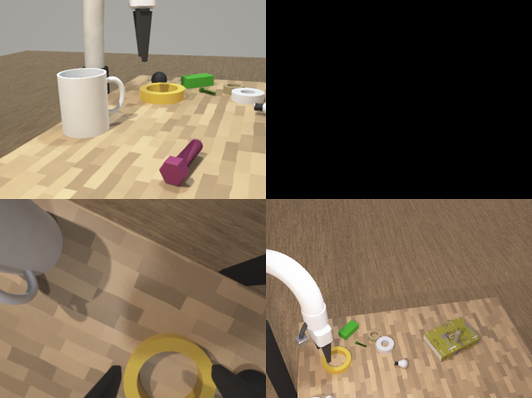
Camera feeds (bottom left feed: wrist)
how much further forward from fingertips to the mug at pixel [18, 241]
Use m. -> 0.030
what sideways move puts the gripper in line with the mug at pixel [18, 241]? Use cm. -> left by 12.5
